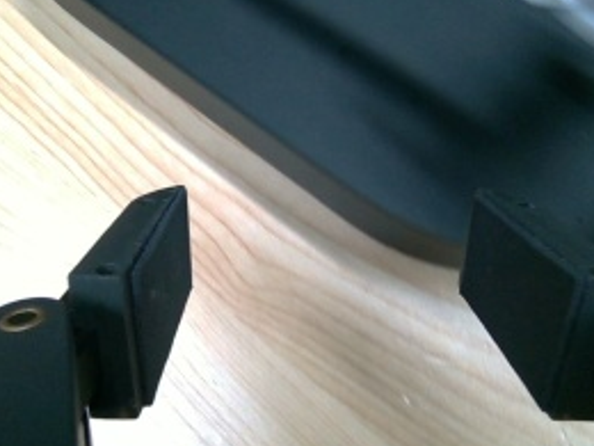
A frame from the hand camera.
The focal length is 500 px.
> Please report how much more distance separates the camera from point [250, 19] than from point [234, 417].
approximately 4.0 cm
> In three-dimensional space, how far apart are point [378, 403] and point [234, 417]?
approximately 4.4 cm
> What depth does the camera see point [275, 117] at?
approximately 18.1 cm
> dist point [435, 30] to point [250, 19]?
approximately 7.2 cm
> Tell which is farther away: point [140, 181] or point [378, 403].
point [140, 181]
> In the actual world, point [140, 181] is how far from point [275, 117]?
approximately 5.4 cm
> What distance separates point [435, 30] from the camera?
approximately 18.7 cm
